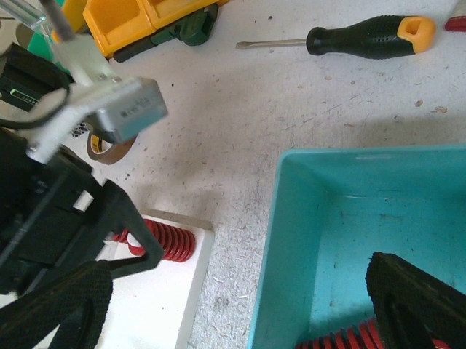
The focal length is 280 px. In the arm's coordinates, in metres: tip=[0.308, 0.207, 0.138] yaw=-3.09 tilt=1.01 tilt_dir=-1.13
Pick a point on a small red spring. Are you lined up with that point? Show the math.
Small red spring: at (368, 338)
Where the gripper would land if it went straight down: (332, 286)
Offset right in the picture ≈ 0.021 m
Offset up in the picture ≈ -0.027 m
Picture right, in the arm's axes = (cos(yaw), sin(yaw)) = (cos(-3.09), sin(-3.09)) = (-0.999, -0.052)
Picture up, in the arm's axes = (-sin(yaw), cos(yaw)) = (0.052, -0.999)
Move = offset right × picture right + offset up × picture up = 0.021 × (-0.999, -0.052) + (-0.027) × (0.052, -0.999) = (-0.022, 0.026) m
Goal = tip + move = (0.308, 0.207) + (-0.022, 0.026) = (0.286, 0.233) m
Length of the move = √((-0.022)² + 0.026²) = 0.034 m
Lined up (within 0.02 m)? 0.034 ≥ 0.02, so no
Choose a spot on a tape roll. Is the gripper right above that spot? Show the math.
Tape roll: at (109, 155)
Where the gripper would land if it went straight down: (332, 286)
Offset right in the picture ≈ -0.272 m
Offset up in the picture ≈ 0.173 m
Picture right, in the arm's axes = (cos(yaw), sin(yaw)) = (cos(-3.09), sin(-3.09)) = (-0.999, -0.052)
Picture up, in the arm's axes = (-sin(yaw), cos(yaw)) = (0.052, -0.999)
Move = offset right × picture right + offset up × picture up = -0.272 × (-0.999, -0.052) + 0.173 × (0.052, -0.999) = (0.281, -0.159) m
Goal = tip + move = (0.308, 0.207) + (0.281, -0.159) = (0.589, 0.048) m
Length of the move = √(0.281² + (-0.159)²) = 0.323 m
Lined up (within 0.02 m)? 0.323 ≥ 0.02, so no
